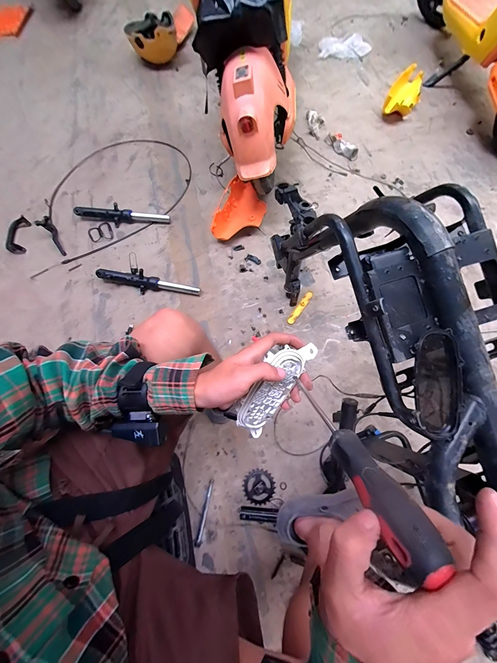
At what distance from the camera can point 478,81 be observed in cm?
135.6

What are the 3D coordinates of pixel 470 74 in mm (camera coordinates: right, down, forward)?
(1169, -1350, 1364)

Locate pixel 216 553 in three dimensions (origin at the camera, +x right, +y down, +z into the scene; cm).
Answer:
(-8.1, 56.2, 65.7)

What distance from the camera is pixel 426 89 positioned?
1.40 m

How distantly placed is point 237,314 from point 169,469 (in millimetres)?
520

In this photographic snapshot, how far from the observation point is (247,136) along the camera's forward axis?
0.76 metres

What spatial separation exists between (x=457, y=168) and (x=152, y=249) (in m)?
1.40

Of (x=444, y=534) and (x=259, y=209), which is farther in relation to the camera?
(x=259, y=209)

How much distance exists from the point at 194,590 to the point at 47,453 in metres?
0.28

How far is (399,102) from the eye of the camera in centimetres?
119.2

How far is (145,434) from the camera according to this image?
32.8 centimetres

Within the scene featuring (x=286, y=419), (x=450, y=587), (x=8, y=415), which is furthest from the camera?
(x=286, y=419)

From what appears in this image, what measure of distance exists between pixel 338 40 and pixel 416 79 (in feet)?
1.86

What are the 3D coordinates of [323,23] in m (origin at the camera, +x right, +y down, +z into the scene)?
(0.443, -1.824, 1.538)

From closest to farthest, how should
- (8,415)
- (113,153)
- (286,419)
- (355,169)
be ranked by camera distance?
(8,415), (286,419), (113,153), (355,169)

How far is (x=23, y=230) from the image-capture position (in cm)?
90.6

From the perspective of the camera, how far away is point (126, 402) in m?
0.32

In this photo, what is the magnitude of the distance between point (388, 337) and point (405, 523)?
21.4cm

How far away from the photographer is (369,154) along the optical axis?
46.64 inches

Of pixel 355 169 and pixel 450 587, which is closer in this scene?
pixel 450 587

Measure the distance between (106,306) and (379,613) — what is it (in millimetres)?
952

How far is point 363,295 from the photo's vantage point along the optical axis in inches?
13.21

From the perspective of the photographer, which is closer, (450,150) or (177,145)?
(177,145)
